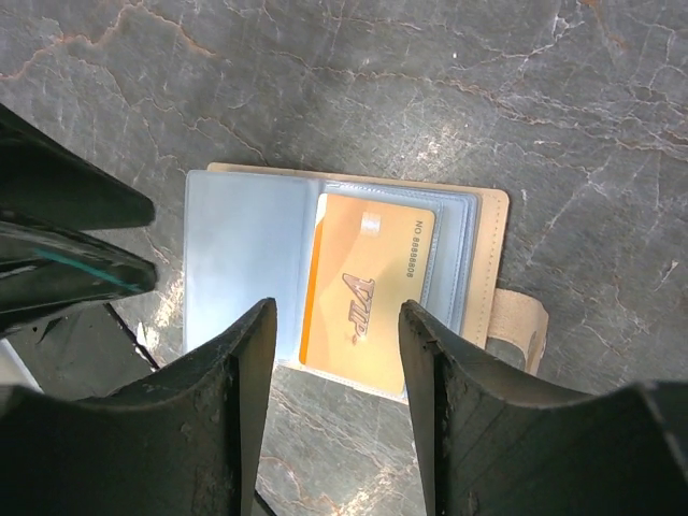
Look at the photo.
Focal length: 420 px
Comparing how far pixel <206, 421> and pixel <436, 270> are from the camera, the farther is pixel <436, 270>.
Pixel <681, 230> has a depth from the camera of 15 centimeters.
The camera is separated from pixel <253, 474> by 11 centimeters.
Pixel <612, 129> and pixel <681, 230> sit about 4 centimeters from each other.
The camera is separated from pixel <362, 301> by 20 centimeters.
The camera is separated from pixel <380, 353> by 20 centimeters.
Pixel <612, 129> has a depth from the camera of 15 centimeters.
